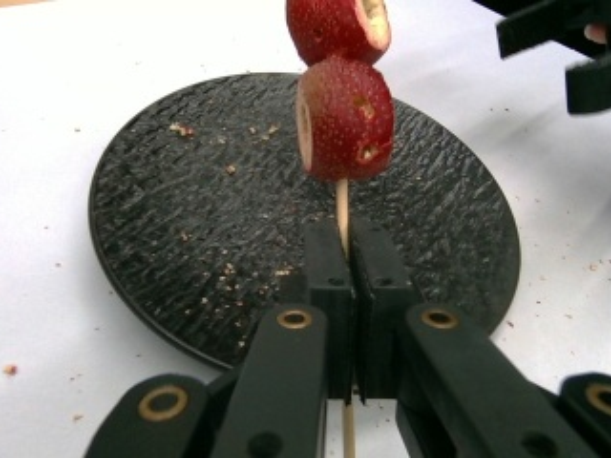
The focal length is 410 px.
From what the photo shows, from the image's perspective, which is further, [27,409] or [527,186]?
[527,186]

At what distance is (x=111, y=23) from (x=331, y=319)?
1.140 ft

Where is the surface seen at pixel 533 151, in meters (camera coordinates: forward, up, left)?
(0.302, 0.056, -0.166)

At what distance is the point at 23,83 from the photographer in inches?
10.24

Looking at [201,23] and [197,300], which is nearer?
[197,300]

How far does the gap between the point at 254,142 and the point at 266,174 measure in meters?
0.027

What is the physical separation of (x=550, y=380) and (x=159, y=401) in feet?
0.603

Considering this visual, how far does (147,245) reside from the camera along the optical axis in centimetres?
17.4

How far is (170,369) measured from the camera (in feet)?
0.520

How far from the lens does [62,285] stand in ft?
0.572

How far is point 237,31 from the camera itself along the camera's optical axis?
13.84 inches

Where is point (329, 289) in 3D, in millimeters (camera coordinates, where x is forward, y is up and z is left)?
(79, -11, -4)

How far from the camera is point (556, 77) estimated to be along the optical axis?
0.394 metres

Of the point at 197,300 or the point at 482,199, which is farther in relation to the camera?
the point at 482,199

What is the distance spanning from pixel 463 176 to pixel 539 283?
0.229 feet

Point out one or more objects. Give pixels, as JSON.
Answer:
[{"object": "thin wooden skewer", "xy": [340, 205]}]

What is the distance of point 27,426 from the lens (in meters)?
0.138

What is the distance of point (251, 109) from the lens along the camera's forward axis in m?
0.254
